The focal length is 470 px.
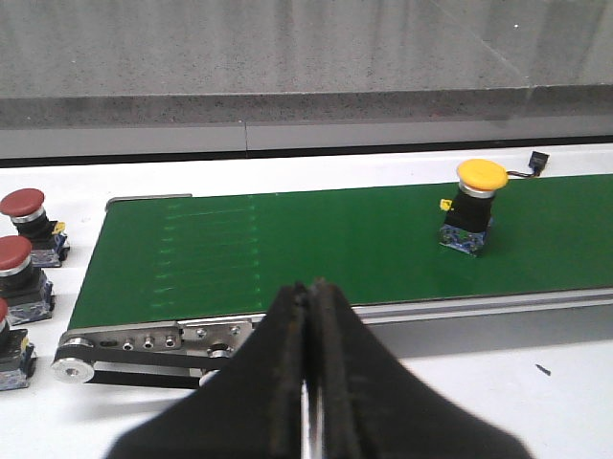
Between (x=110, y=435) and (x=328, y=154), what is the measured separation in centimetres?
42.9

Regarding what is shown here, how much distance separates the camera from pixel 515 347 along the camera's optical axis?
0.409 meters

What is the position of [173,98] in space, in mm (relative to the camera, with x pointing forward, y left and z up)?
(566, 160, 131)

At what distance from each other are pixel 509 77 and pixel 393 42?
194 mm

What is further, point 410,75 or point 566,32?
point 566,32

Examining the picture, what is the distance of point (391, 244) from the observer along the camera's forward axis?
1.329 ft

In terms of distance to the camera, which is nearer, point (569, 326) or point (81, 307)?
point (81, 307)

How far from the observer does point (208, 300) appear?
352 mm

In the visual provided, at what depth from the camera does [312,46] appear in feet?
2.345

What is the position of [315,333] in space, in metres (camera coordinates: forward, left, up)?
(0.099, -0.002, -0.026)

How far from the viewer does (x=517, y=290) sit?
0.367 metres

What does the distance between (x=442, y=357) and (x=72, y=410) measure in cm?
29.4

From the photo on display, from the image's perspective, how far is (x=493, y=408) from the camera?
14.34 inches

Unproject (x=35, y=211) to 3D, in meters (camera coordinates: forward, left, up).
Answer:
(0.430, 0.247, -0.003)

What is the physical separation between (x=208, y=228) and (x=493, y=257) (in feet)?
0.806

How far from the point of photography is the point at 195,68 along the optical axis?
0.629m

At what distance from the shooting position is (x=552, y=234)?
0.418 m

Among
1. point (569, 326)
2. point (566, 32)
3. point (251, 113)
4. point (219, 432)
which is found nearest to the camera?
point (219, 432)

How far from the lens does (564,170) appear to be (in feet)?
2.074

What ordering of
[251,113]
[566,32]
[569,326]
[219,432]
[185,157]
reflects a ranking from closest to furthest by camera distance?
[219,432]
[569,326]
[251,113]
[185,157]
[566,32]

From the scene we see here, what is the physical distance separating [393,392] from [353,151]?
0.601 meters

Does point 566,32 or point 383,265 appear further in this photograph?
point 566,32

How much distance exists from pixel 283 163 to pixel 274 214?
0.203m
